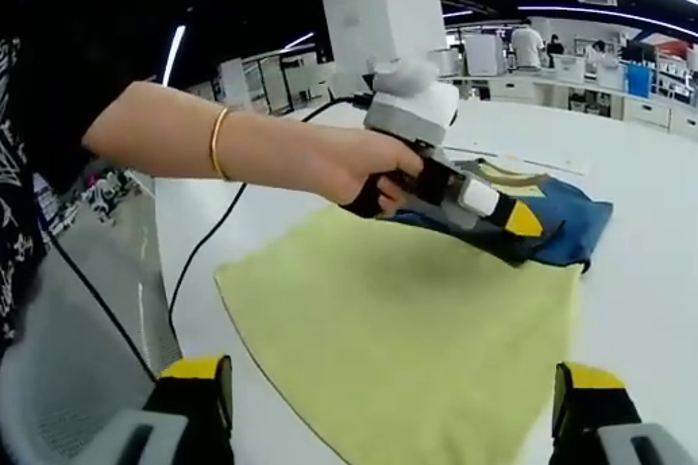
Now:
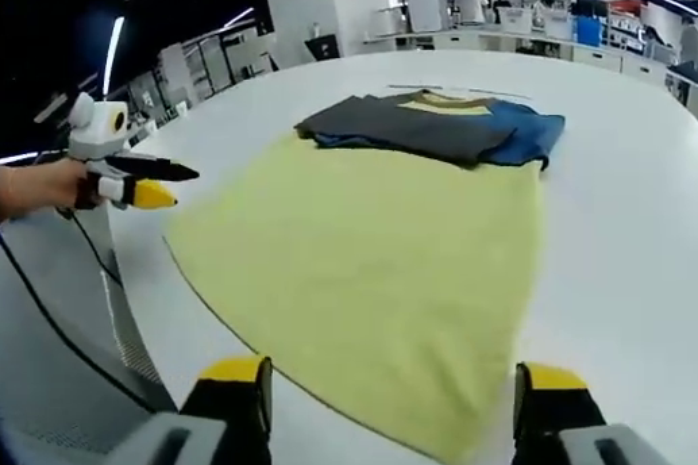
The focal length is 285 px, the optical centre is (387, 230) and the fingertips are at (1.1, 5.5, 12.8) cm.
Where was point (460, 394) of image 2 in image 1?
out of view
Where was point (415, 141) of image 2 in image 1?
[467, 227]
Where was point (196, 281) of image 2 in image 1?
[243, 331]
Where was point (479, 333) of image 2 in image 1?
[495, 437]
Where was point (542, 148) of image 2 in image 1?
[586, 248]
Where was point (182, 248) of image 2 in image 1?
[232, 295]
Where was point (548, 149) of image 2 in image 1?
[592, 249]
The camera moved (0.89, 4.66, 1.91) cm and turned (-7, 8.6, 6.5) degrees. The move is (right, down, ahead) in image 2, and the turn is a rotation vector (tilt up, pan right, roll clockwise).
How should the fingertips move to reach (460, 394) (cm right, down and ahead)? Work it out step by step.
In image 1: out of view, so can't triangulate
Depth by eye ≈ 11.1 cm
Right of the camera ≈ 3.3 cm
Down from the camera ≈ 7.4 cm
Offset = (right, down, depth) - fingertips = (3.3, 7.4, 11.1) - (1.1, 5.5, 12.8) = (2.2, 1.9, -1.7) cm
Between the fingers? no
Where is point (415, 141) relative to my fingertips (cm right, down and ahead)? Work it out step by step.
In image 1: (467, 227)
Lens distortion: too large to triangulate
Depth by eye ≈ 29.5 cm
Right of the camera ≈ 2.9 cm
Down from the camera ≈ -9.7 cm
Offset = (right, down, depth) - fingertips = (2.9, -9.7, 29.5) - (1.1, 5.5, 12.8) = (1.8, -15.2, 16.7) cm
Between the fingers? no
